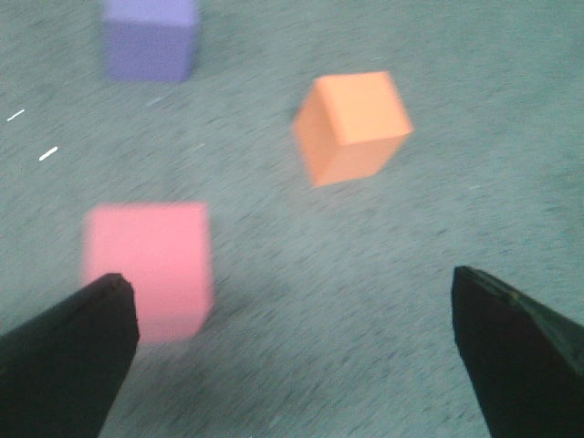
If the image were flipped top to bottom before planning, on which side, right or left, would the purple cube at [151, 36] appear?
left
Using top-left origin pixel coordinates, which of the orange cube at [351, 123] or the purple cube at [151, 36] has the maximum vertical coordinate?
the orange cube
To put the purple cube at [151, 36] on the opposite side of the orange cube at [351, 123] in the camera's view, should it be moved right or left?
right
